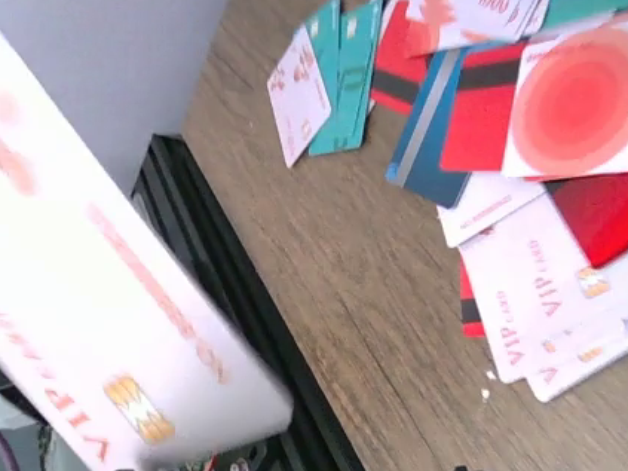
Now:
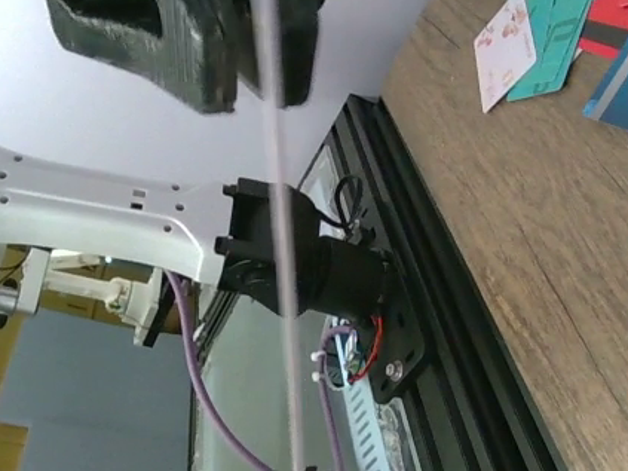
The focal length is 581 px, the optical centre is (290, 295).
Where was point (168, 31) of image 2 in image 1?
moved
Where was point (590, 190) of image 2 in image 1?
[407, 266]
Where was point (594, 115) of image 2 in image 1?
[398, 180]
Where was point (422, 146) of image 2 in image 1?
[232, 201]
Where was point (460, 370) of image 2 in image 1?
[308, 469]
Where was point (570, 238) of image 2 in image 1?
[396, 320]
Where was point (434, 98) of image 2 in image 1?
[236, 146]
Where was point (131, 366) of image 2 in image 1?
out of view
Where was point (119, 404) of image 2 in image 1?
out of view
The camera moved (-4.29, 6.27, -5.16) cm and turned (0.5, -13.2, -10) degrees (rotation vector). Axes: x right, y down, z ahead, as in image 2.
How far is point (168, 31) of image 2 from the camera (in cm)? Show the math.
Match in image 1: it moved, so can't triangulate
Depth ≈ 8.9 cm
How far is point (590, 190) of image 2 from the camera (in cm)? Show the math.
Match in image 1: (407, 266)
Lens distortion: small
With the camera's turn undone = (407, 266) rotated by (-0.5, 13.2, 10) degrees = (558, 304)
Parallax in y = 304 − 190 = 114 px
Pixels from centre = 304 − 295 = 9 px
Depth = (focal length × move down − pixels from centre × move ahead) / parallax = (581 × 6.27 − 9 × (-5.16)) / 114 = (3642.87 − (-46.44)) / 114 = 3689.31 / 114 = 32.4 cm
